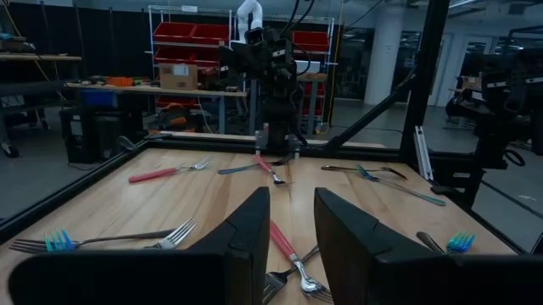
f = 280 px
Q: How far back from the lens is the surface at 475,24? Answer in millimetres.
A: That's 4817 millimetres.
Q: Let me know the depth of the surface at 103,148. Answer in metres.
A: Roughly 2.710 metres from the viewpoint.
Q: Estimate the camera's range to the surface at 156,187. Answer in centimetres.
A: Its depth is about 53.7 centimetres.
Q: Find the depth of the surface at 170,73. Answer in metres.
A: I'd estimate 2.671 metres.
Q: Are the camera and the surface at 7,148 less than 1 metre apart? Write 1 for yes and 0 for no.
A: 0
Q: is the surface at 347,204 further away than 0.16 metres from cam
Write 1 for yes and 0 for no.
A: 0
